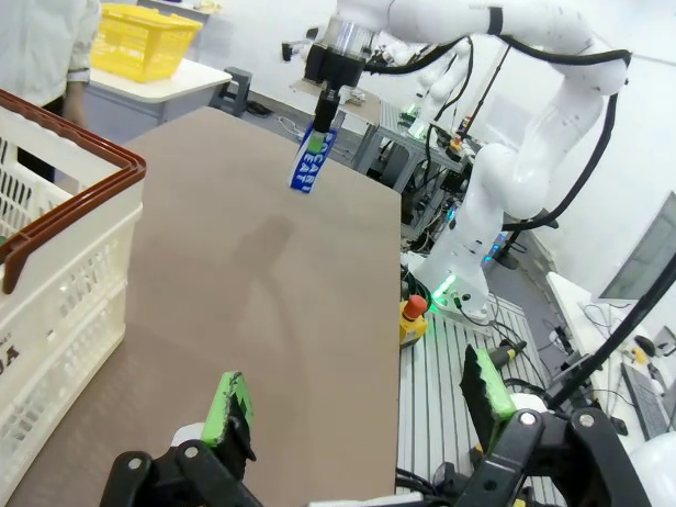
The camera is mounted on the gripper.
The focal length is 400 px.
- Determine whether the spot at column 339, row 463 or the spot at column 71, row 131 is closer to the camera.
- the spot at column 71, row 131
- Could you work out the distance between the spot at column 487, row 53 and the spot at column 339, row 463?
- approximately 400.6cm
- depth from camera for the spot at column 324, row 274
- approximately 62.5cm
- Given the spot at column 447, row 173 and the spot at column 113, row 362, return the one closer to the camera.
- the spot at column 113, row 362
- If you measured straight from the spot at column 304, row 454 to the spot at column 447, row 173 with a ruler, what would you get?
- approximately 242.9cm
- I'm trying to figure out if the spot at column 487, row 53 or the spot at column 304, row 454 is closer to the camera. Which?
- the spot at column 304, row 454
